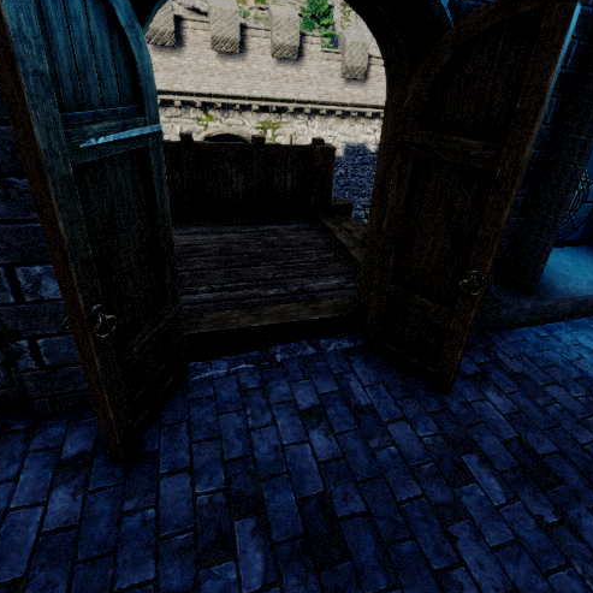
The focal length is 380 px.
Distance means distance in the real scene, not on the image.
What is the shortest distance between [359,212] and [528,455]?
2529cm

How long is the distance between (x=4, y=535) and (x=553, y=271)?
4.50 m

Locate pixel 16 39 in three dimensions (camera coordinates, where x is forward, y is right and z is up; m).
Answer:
(1.33, -0.92, 0.85)

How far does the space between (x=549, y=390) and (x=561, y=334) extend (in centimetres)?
100

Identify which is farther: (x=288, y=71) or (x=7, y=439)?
(x=288, y=71)

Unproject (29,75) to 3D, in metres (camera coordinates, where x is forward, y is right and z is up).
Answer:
(1.40, -0.92, 0.77)

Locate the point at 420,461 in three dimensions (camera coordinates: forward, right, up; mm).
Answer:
(2511, 828, -1084)

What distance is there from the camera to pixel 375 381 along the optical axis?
10.3ft

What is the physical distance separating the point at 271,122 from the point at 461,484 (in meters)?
22.9

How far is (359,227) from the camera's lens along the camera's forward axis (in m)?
5.77

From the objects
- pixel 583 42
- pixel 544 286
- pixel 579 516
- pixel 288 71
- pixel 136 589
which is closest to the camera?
pixel 136 589

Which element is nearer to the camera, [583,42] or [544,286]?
[583,42]

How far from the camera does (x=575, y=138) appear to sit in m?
2.60

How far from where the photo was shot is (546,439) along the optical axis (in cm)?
268

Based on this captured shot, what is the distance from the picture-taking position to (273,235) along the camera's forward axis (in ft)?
18.4

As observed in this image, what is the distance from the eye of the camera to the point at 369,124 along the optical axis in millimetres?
23634

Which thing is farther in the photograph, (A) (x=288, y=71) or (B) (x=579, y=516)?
(A) (x=288, y=71)

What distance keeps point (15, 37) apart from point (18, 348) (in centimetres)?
179

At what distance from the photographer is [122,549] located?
2.07 meters

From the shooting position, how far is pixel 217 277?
448 centimetres

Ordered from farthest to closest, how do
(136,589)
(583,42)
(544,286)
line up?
(544,286) > (583,42) > (136,589)

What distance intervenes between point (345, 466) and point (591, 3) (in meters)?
3.40

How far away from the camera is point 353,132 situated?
2365 centimetres
